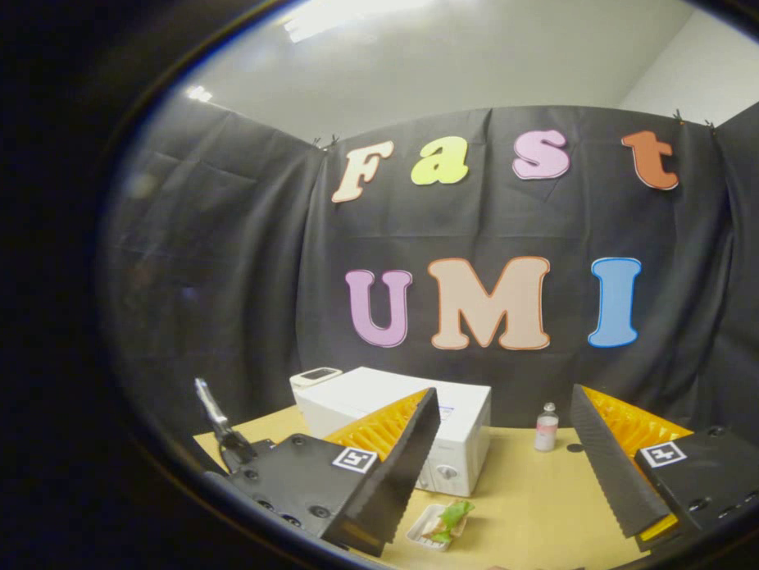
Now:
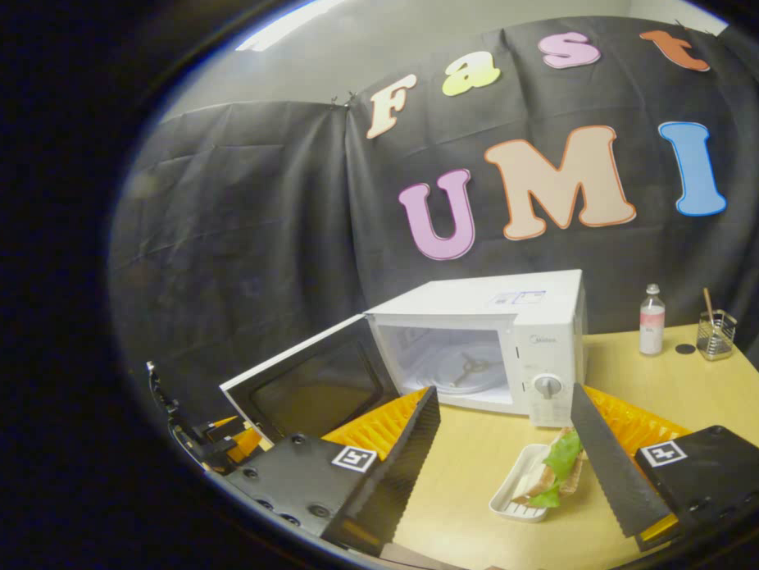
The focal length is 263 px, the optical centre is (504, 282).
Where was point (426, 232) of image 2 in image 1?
[364, 317]
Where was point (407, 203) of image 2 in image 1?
[352, 285]
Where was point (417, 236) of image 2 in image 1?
[356, 318]
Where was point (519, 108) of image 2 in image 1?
[472, 221]
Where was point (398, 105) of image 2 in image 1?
[368, 174]
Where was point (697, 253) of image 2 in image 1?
[599, 377]
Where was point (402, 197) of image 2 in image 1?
[348, 277]
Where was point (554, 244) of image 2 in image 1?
[474, 356]
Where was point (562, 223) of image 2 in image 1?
[483, 342]
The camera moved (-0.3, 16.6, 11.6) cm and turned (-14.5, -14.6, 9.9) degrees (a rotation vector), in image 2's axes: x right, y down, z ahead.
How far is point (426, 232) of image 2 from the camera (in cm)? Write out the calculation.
Same point in image 1: (364, 317)
Lens distortion: too large to triangulate
Estimated depth ≈ 82.6 cm
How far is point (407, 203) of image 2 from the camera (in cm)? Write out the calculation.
Same point in image 1: (352, 285)
Lens distortion: too large to triangulate
Estimated depth ≈ 82.3 cm
